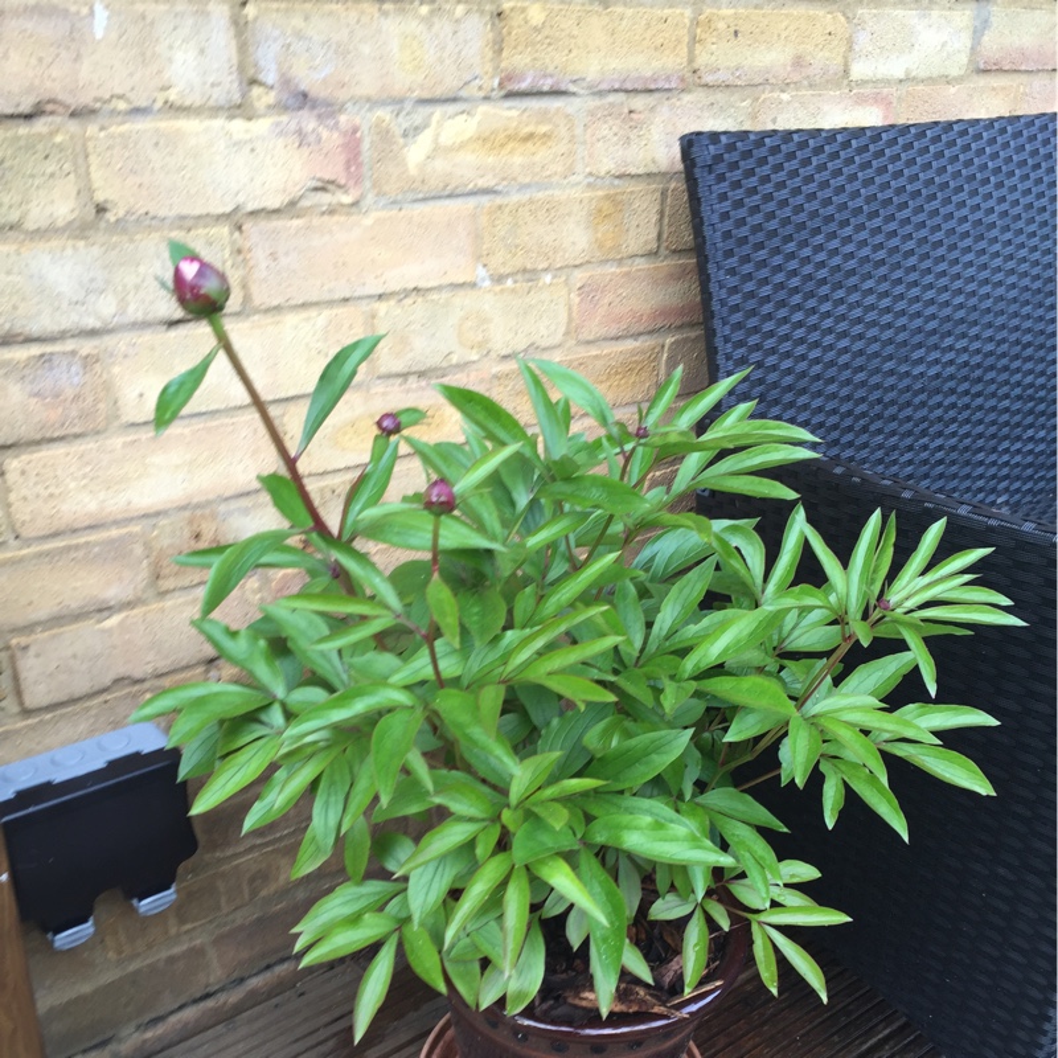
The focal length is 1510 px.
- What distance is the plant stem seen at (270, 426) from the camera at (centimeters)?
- Roughly 88.5 centimeters.
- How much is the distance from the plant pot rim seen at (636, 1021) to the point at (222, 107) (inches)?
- Roughly 28.2 inches.
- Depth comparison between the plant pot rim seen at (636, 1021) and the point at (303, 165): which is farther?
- The point at (303, 165).
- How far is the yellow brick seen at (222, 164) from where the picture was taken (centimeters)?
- Roughly 113.5 centimeters.
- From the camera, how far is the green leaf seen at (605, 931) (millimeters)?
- Roughly 896 millimeters.
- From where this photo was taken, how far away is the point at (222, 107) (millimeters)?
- Roughly 1122 millimeters.
